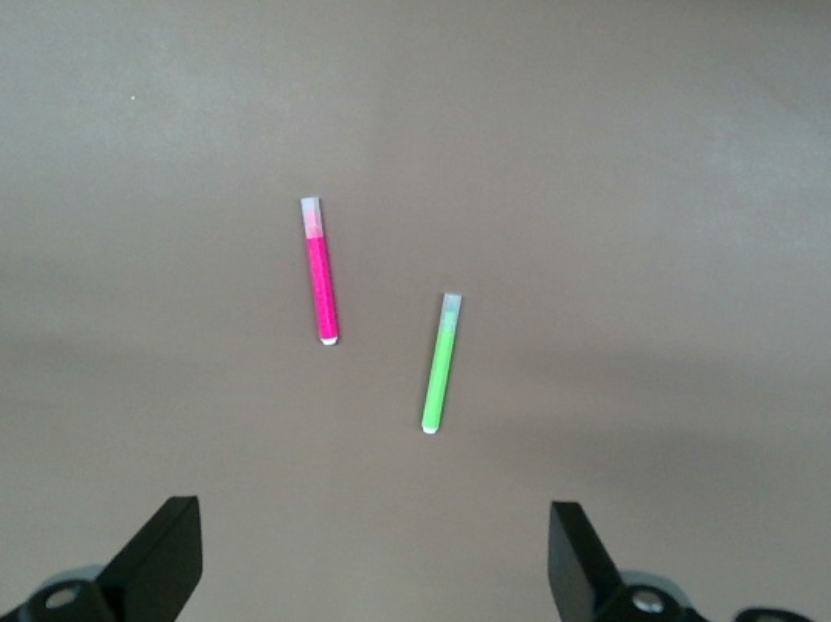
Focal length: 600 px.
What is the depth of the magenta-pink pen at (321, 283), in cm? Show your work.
Real size ≈ 13.1 cm
Endpoints: (309, 197), (330, 343)
Apparent size = √((330 − 309)² + (343 − 197)²) = 148 px
Distance from the camera = focal length × real size / apparent size = 600 × 13.1 / 148 = 53.1 cm
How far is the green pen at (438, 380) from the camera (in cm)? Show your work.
Real size ≈ 13.3 cm
Endpoints: (429, 433), (453, 294)
Apparent size = √((453 − 429)² + (433 − 294)²) = 141 px
Distance from the camera = focal length × real size / apparent size = 600 × 13.3 / 141 = 56.6 cm
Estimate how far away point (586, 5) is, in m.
0.50
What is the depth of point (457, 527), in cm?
57.8
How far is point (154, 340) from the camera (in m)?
0.55
